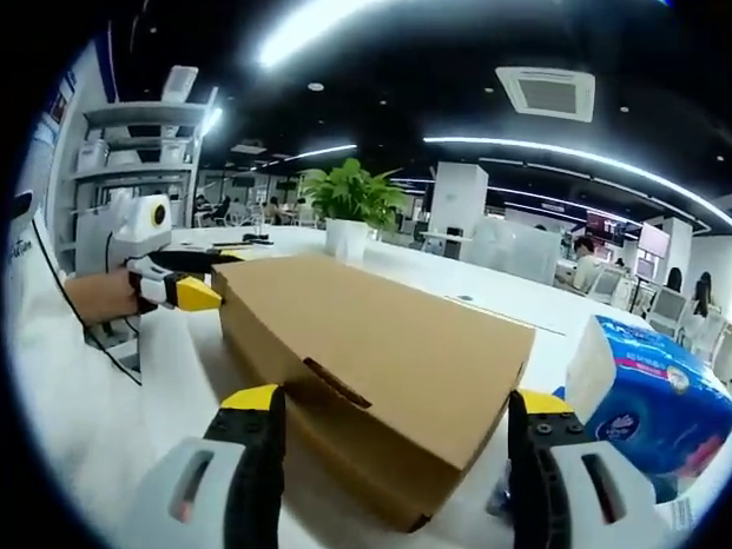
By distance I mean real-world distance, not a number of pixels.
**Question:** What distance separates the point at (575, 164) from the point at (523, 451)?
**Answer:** Best guess: 5.03 m.

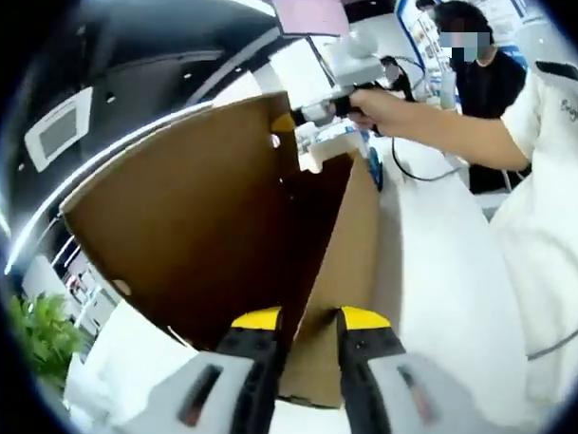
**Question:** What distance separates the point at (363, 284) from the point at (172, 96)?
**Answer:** Best guess: 4.49 m.

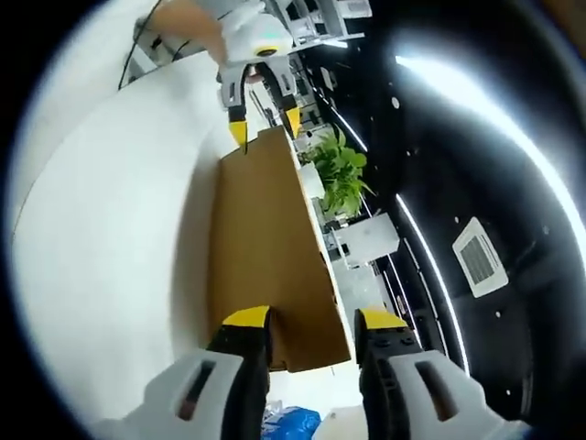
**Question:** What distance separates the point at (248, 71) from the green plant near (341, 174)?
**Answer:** Best guess: 0.58 m.

